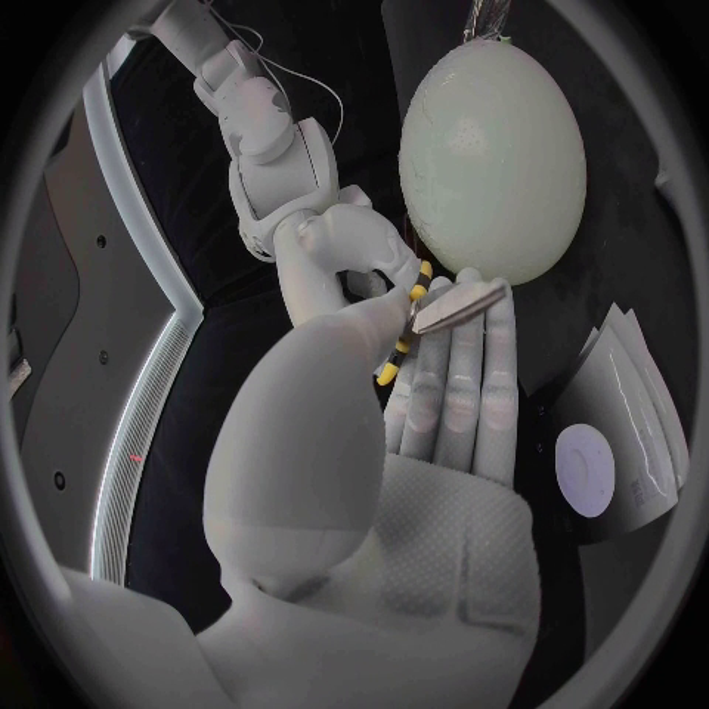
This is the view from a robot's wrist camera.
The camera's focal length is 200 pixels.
* **the surface at x=226, y=403–the surface at x=209, y=330 distance (centimeters):** 69
* **dist the surface at x=204, y=254 to the surface at x=250, y=291 (centimeters):** 41
* **the surface at x=209, y=330 distance from viewpoint (centimeters):** 121
* **the surface at x=250, y=291 distance to camera (centimeters):** 123
